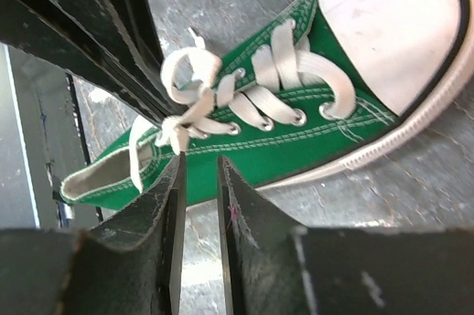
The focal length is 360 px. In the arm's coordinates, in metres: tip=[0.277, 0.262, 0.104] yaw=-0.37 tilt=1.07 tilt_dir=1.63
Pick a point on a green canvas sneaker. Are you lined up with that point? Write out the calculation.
Green canvas sneaker: pixel (367, 57)
Where the gripper would land if lowered vertically: (267, 159)
Error right in the image ≈ 0.056 m
Error up in the image ≈ 0.047 m
Image right, in the arm's axes = (cos(yaw), sin(yaw)) = (cos(-0.37), sin(-0.37)) = (0.932, -0.362)
Image up, in the arm's axes = (-sin(yaw), cos(yaw)) = (0.362, 0.932)
Move = error right × image right + error up × image up = 0.056 × (0.932, -0.362) + 0.047 × (0.362, 0.932) = (0.069, 0.024) m
Goal = tip + move = (0.277, 0.262) + (0.069, 0.024) = (0.346, 0.286) m
Length of the move = √(0.069² + 0.024²) = 0.073 m
Lined up (within 0.02 m)? 0.073 ≥ 0.02, so no
